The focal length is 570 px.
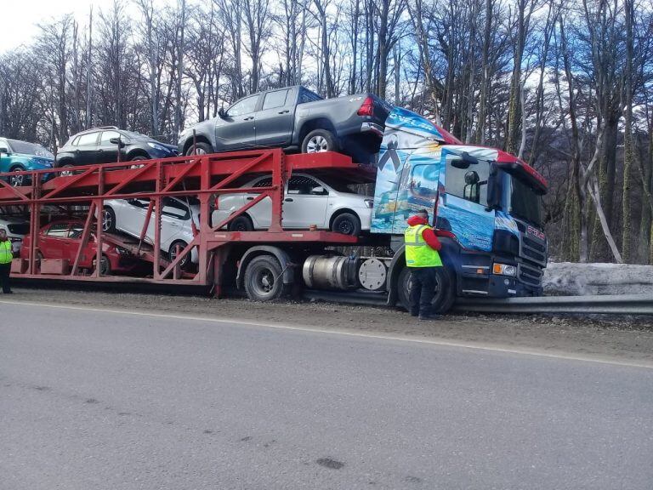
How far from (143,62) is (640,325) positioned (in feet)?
98.3

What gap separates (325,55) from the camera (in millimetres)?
23984

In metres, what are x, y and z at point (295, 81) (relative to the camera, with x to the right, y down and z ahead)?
(-1.43, -7.53, 26.41)

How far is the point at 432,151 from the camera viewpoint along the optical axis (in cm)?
994

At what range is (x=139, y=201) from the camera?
14117 millimetres

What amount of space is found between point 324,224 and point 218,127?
11.8 feet

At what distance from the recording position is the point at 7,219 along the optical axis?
1703 centimetres

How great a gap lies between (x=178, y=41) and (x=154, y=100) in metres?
3.62

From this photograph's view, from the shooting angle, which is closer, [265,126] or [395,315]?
[395,315]

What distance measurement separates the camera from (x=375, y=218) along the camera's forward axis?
10570 mm

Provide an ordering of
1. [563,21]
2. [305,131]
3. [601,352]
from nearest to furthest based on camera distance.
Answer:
[601,352] → [305,131] → [563,21]

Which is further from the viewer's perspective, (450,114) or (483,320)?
(450,114)

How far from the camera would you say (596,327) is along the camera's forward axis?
9250mm

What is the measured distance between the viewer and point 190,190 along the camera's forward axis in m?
12.9

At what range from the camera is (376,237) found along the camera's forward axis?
1124cm

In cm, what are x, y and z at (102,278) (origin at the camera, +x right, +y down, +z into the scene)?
(-528, 79, 1352)

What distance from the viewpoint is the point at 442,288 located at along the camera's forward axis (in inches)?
390

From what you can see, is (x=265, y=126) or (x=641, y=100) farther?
(x=641, y=100)

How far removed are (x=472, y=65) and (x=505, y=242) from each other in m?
14.0

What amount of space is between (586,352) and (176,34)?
28.5 m

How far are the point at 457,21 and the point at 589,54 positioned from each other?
512 cm

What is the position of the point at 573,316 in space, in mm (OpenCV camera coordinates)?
(4302, 1236, 9992)

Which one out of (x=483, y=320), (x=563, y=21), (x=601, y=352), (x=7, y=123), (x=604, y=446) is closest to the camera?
(x=604, y=446)
